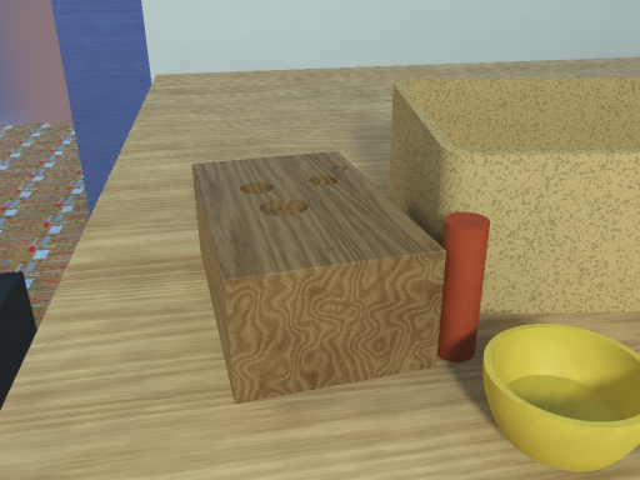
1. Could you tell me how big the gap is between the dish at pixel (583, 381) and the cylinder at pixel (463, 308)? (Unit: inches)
about 1 in
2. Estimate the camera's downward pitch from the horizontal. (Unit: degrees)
about 25 degrees
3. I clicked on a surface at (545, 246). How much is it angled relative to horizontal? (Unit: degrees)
about 90 degrees
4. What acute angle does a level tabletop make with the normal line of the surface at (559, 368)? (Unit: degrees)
about 21 degrees
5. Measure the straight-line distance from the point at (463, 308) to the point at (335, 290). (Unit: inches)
about 3 in
